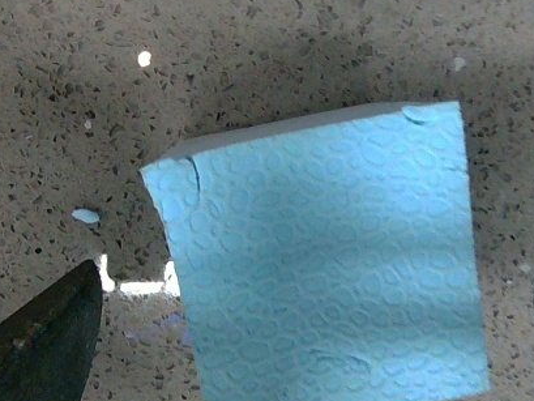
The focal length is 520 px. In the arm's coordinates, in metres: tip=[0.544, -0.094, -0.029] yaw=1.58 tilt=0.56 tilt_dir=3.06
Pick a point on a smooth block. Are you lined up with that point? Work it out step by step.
Smooth block: pixel (321, 233)
Where the gripper would land: (319, 282)
Error right in the picture ≈ 0.000 m
Error up in the picture ≈ 0.010 m
Picture right, in the arm's axes = (cos(yaw), sin(yaw)) = (cos(1.58), sin(1.58)) = (-0.009, 1.000)
Picture up, in the arm's axes = (-sin(yaw), cos(yaw)) = (-1.000, -0.009)
Move = error right × picture right + error up × picture up = 0.000 × (-0.009, 1.000) + 0.010 × (-1.000, -0.009) = (-0.010, 0.000) m
Goal = tip + move = (0.544, -0.094) + (-0.010, 0.000) = (0.534, -0.094) m
Length of the move = √((-0.010)² + 0.000²) = 0.010 m
Lined up (within 0.02 m)? 0.010 < 0.02, so yes
